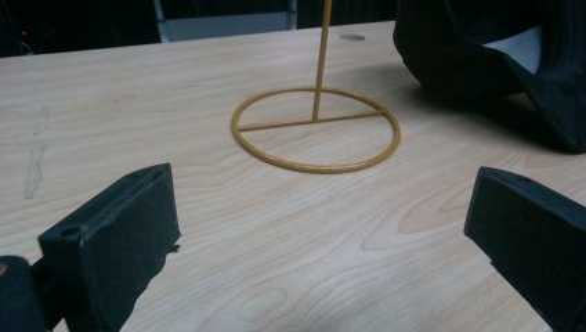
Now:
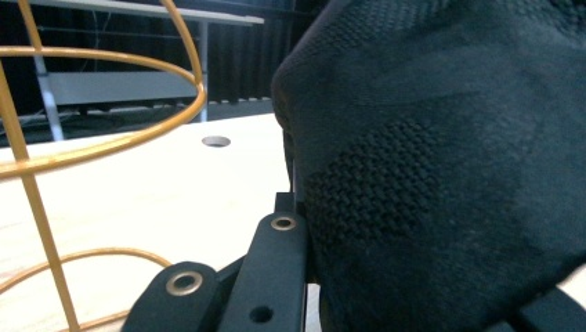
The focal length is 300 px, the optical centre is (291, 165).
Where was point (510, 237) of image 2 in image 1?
out of view
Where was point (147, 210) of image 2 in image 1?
hidden
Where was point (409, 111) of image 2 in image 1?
out of view
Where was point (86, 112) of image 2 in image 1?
hidden
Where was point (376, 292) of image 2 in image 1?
out of view
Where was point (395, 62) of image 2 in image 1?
out of view
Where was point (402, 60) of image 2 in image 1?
out of view
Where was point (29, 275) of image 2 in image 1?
[264, 96]
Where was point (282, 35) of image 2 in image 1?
out of view
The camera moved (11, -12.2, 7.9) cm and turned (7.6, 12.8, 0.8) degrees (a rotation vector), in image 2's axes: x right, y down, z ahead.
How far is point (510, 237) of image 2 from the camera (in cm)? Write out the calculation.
Same point in image 1: out of view, so can't triangulate
Depth by eye ≈ 5.6 cm
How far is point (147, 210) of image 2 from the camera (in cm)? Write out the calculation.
Same point in image 1: hidden, so can't triangulate
Depth by eye ≈ 33.5 cm
